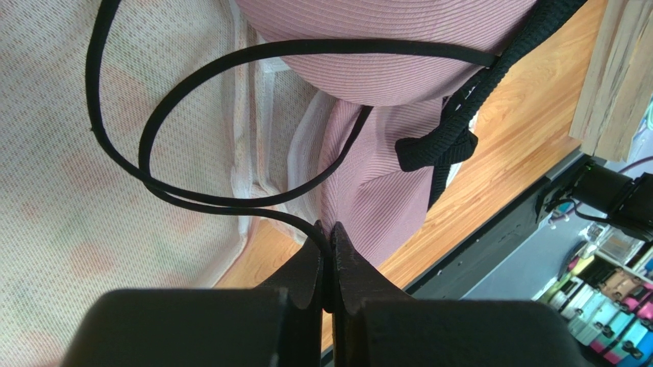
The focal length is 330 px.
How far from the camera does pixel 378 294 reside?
7.6 centimetres

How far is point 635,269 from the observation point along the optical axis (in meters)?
3.655

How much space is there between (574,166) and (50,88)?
61.2cm

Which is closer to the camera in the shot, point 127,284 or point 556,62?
point 127,284

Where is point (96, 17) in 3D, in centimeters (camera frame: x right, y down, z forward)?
(-8.4, -6.1, 11.8)

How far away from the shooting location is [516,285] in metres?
0.685

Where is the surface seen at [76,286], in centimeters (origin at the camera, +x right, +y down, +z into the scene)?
(-12.8, 5.0, 16.4)

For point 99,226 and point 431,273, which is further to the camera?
point 431,273

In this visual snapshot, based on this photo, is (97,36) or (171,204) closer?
(97,36)

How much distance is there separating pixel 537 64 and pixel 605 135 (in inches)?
7.31

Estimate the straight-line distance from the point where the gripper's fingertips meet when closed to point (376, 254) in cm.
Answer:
4.2

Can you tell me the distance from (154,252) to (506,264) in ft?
1.851

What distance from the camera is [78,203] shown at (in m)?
0.146

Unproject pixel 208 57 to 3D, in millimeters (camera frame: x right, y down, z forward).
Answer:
(-55, -58, 147)

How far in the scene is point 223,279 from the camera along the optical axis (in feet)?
0.719

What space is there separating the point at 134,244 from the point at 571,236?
2.865 feet

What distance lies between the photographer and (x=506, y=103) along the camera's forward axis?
0.312 metres

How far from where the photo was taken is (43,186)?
135 mm

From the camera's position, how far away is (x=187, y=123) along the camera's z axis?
6.15 inches

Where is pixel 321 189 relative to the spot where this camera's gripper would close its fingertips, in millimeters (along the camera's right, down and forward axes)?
(-4, -18, 1)

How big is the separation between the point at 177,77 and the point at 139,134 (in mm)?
31

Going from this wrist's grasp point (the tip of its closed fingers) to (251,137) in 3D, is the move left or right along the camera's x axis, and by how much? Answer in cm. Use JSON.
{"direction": "left", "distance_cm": 4.1}

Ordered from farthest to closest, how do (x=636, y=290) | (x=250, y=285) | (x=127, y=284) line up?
(x=636, y=290) → (x=250, y=285) → (x=127, y=284)

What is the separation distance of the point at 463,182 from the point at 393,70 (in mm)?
254

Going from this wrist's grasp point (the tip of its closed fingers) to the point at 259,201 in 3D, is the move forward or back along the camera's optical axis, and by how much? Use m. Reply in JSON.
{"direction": "forward", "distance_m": 0.025}

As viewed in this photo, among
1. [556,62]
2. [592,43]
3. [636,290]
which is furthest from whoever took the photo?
[636,290]

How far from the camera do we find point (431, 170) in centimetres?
17.9
